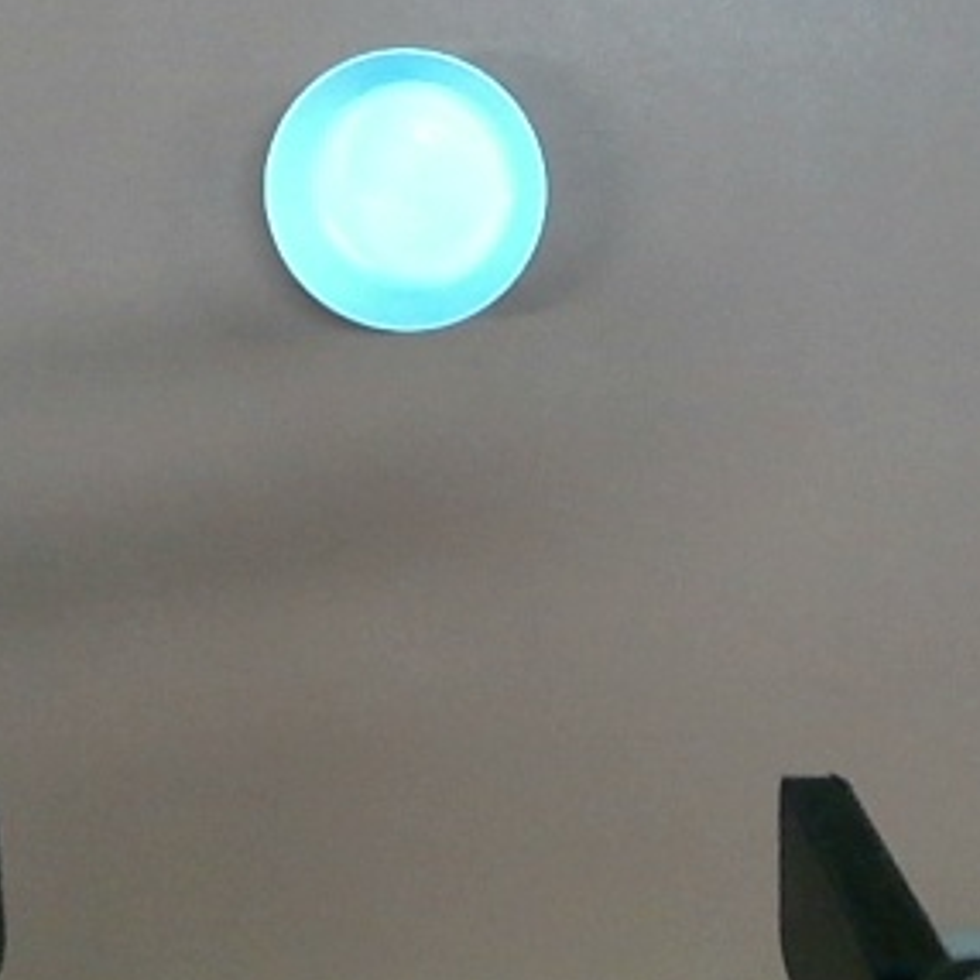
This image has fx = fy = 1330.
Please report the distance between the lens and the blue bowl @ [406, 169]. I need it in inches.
That's 23.8 inches.
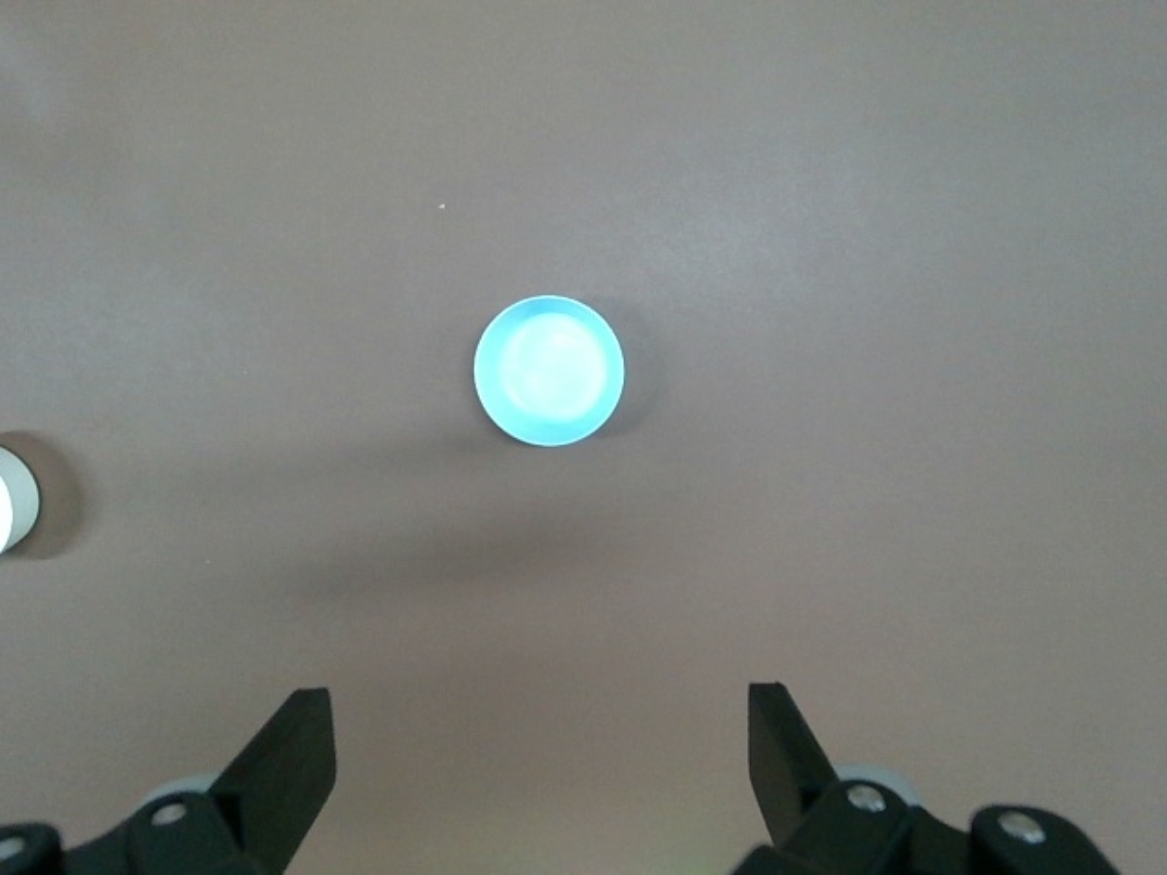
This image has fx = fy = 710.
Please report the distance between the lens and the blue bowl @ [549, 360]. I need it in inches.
That's 23.8 inches.
